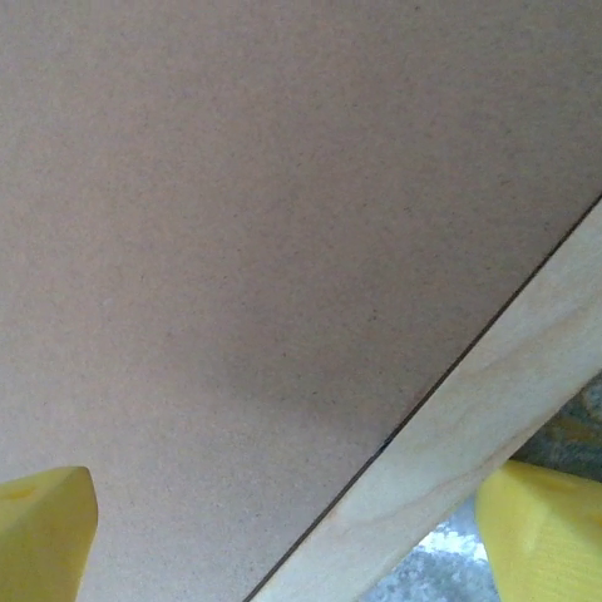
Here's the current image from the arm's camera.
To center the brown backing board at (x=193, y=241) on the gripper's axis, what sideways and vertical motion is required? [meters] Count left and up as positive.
[0.023, 0.032]
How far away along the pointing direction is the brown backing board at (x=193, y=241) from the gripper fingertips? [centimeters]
5.0
